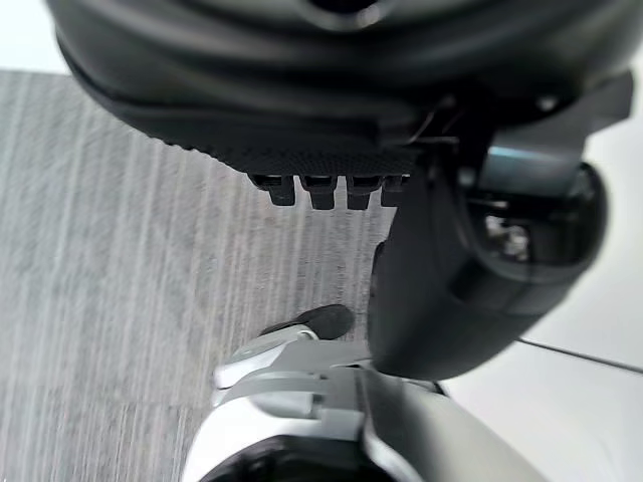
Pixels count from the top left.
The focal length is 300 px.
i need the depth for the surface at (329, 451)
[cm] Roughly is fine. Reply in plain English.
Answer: The estimated depth of the surface at (329, 451) from the camera is 9 cm.
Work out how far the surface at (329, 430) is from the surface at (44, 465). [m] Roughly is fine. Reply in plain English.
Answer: The vector from the surface at (329, 430) to the surface at (44, 465) has a length of 0.81 m.
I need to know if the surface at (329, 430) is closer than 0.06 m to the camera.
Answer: no
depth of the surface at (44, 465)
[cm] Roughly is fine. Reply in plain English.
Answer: In camera coordinates, the surface at (44, 465) has a depth of 56 cm.
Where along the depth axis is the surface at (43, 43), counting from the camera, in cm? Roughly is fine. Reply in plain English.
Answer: The camera is separated from the surface at (43, 43) by 56 cm.
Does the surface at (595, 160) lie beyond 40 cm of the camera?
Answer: no
